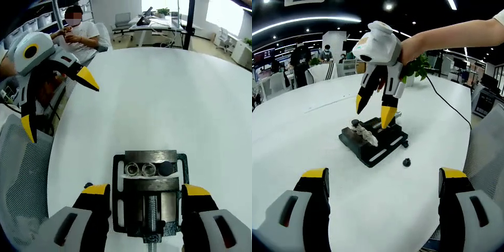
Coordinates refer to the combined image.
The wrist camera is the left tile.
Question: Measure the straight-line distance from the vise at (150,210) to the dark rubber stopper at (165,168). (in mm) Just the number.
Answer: 70

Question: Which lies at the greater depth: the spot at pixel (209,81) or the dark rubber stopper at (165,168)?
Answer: spot at pixel (209,81)

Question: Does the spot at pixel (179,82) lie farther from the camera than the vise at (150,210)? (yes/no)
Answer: Yes

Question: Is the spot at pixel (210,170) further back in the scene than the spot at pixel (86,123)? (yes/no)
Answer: No

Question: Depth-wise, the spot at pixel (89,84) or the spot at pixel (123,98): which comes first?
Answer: spot at pixel (89,84)

